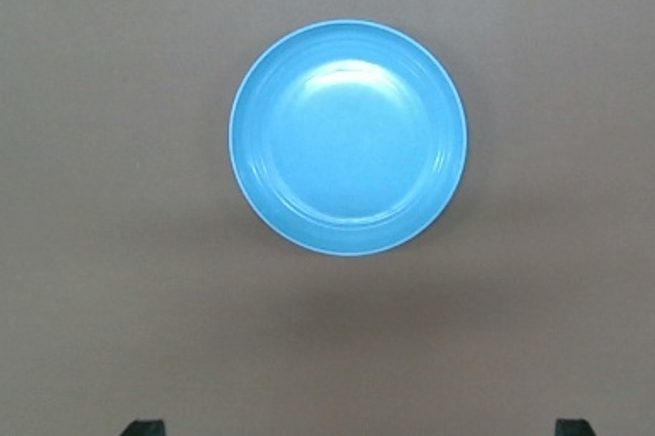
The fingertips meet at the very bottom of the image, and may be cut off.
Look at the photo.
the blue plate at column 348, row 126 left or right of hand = left
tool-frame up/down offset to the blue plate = 0.077 metres up
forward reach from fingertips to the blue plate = 0.407 metres
